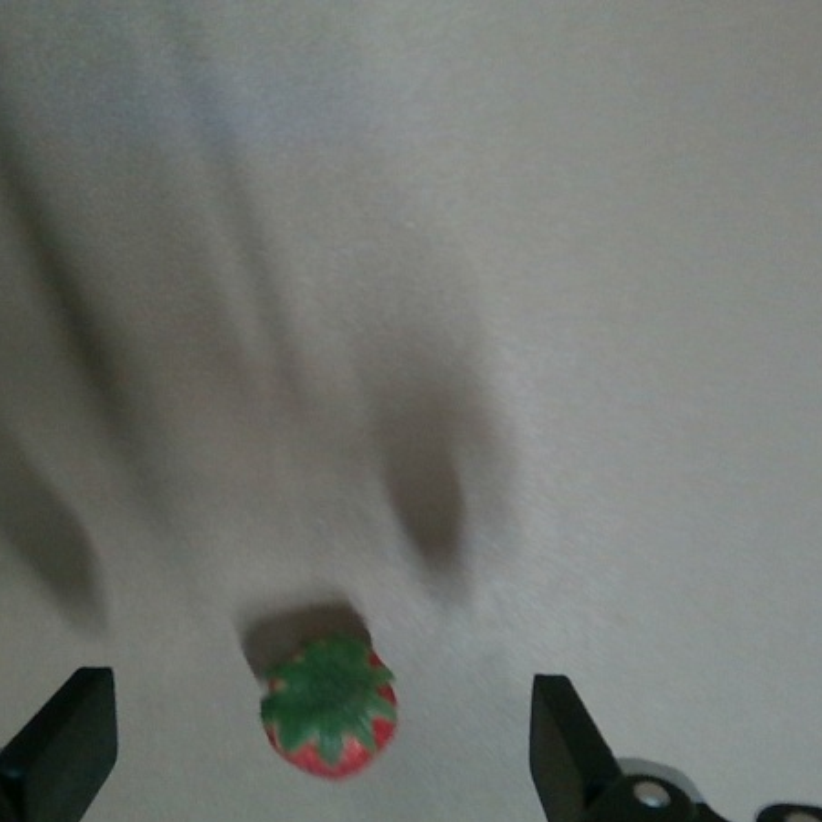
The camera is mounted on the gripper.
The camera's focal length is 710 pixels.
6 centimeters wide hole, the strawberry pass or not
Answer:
Yes.
